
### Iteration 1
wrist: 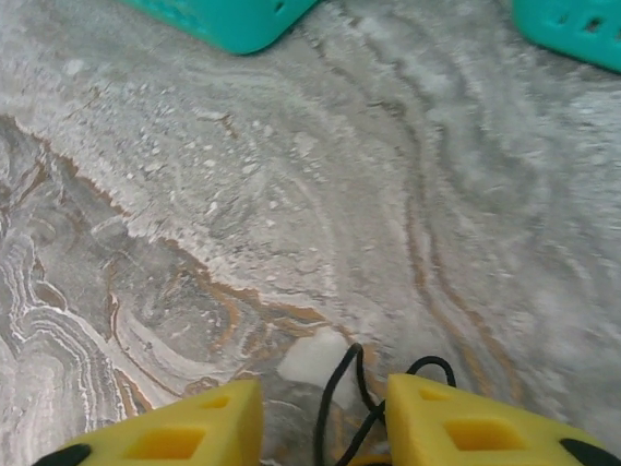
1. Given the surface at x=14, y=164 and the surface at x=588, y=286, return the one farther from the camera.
The surface at x=14, y=164.
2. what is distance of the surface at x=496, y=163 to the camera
Approx. 13.2 cm.
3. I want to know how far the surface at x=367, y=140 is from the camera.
Approx. 14.6 cm.
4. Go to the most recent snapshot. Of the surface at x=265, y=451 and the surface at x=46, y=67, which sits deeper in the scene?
The surface at x=46, y=67.
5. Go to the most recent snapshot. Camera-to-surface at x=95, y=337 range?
Approx. 13.1 cm.

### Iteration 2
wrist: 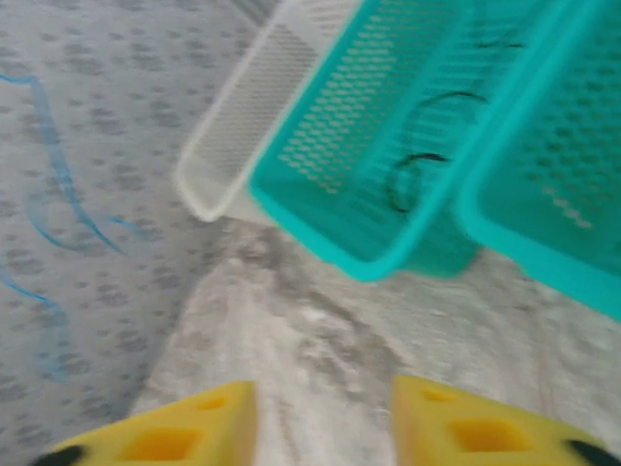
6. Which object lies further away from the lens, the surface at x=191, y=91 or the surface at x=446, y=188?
The surface at x=191, y=91.
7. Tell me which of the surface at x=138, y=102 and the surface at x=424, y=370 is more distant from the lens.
The surface at x=138, y=102.
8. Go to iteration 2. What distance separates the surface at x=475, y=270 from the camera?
Approx. 33.5 cm.
